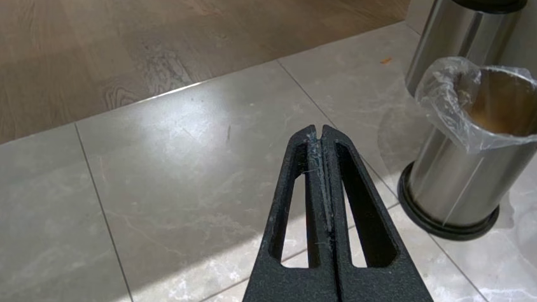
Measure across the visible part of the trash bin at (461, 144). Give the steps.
True span ≈ 37.8 cm
Edge pixels: (404, 209), (527, 71)
Apparent span = √((527 − 404)² + (209 − 71)²) = 185 px
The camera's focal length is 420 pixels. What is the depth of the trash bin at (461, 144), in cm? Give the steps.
Depth = focal length × true span / apparent span = 420 × 37.8 / 185 = 85.8 cm
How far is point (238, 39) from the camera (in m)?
1.413
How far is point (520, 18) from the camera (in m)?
1.087
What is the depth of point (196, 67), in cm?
129.6
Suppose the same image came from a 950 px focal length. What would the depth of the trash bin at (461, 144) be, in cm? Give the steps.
Depth = focal length × true span / apparent span = 950 × 37.8 / 185 = 194.1 cm
